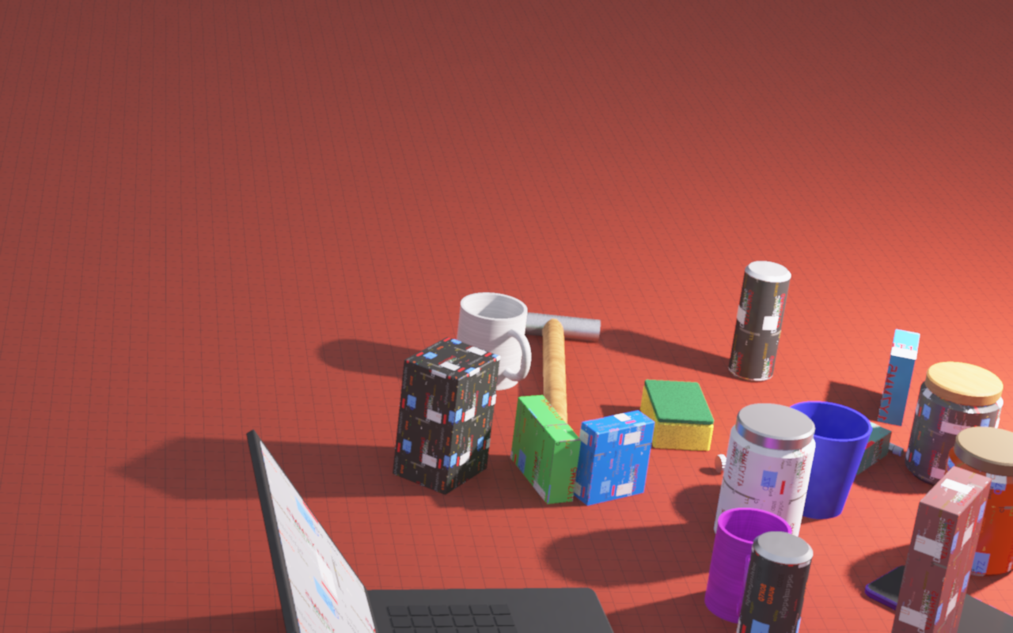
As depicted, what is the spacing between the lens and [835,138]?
339.4cm

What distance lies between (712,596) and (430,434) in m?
0.338

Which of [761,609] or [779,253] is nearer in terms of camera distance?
[761,609]

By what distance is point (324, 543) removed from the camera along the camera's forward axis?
1905 mm

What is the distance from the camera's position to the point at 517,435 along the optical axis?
7.392 ft

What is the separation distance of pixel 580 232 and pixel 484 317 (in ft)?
1.767

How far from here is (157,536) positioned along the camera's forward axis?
204.6cm

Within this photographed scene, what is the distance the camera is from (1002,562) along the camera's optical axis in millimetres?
2147

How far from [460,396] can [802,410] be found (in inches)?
14.49

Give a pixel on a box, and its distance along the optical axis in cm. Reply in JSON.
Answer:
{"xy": [613, 457], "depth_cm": 219.0}

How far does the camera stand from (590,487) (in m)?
2.188

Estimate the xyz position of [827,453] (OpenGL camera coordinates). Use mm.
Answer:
(325, -139, -2184)

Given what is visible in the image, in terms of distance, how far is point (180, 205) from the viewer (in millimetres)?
2827

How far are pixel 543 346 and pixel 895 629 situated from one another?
0.688 m

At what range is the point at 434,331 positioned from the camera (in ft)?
8.361

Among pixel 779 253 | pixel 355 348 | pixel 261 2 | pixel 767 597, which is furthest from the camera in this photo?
pixel 261 2

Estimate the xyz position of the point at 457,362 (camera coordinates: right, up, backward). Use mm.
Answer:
(-49, -46, -2167)
